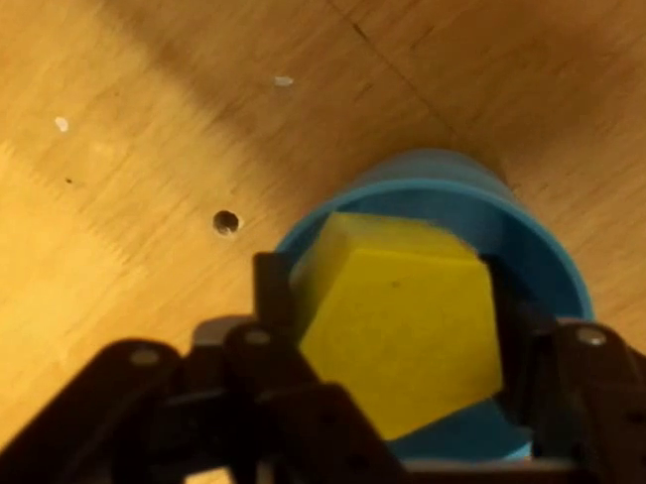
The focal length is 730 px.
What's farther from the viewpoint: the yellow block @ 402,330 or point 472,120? That would be point 472,120.
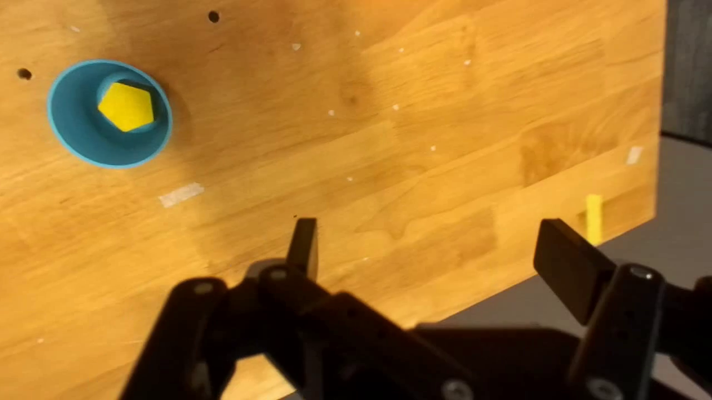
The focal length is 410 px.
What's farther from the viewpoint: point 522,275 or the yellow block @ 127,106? That would be point 522,275.
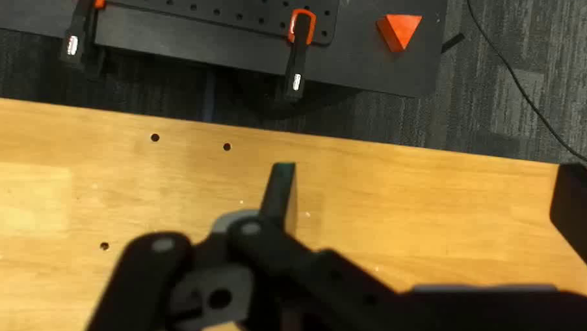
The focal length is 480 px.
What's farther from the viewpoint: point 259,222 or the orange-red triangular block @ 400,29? That would be the orange-red triangular block @ 400,29.
